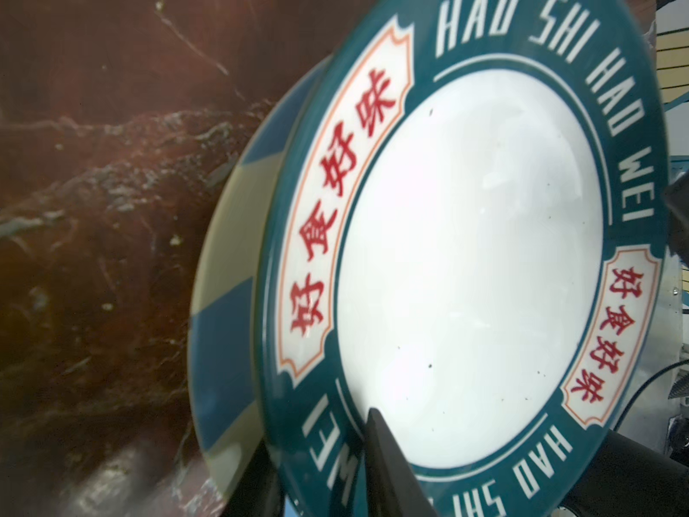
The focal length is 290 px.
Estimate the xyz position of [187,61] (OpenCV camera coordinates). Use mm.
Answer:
(-43, -50, 76)

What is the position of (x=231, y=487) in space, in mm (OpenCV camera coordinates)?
(-35, 65, 86)

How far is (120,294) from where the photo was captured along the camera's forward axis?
2.96 inches

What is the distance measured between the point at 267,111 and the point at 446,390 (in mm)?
117

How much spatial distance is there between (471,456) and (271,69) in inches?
6.31

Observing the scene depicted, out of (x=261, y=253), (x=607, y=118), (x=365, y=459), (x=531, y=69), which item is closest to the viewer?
(x=261, y=253)

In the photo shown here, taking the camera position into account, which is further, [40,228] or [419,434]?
[419,434]

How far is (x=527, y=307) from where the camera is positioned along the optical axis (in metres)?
0.140

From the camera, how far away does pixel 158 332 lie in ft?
0.267

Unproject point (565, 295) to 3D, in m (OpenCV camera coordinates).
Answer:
(0.108, 0.017, 0.150)

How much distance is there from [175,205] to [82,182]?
2.1cm

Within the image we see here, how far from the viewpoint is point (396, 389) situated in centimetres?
10.4

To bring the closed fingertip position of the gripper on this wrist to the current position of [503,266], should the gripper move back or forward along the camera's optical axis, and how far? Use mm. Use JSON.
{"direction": "forward", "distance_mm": 34}

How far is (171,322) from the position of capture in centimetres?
8.3

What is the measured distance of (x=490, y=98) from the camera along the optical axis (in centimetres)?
10.3

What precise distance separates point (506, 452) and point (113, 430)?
157mm

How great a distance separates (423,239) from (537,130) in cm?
6.7

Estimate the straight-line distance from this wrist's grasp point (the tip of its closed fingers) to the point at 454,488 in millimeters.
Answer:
69

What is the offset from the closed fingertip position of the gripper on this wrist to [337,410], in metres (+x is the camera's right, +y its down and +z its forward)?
(0.005, -0.010, -0.012)

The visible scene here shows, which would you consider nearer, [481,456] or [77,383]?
[77,383]

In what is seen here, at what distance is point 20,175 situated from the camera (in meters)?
0.062

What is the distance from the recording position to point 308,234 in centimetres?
6.8

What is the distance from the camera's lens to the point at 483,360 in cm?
13.0

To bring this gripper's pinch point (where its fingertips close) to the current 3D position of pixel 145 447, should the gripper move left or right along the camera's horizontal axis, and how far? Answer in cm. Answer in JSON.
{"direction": "left", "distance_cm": 5.3}

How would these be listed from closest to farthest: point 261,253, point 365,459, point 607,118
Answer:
1. point 261,253
2. point 365,459
3. point 607,118

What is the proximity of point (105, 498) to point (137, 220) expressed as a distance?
0.076 meters

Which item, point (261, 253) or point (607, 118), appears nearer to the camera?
point (261, 253)
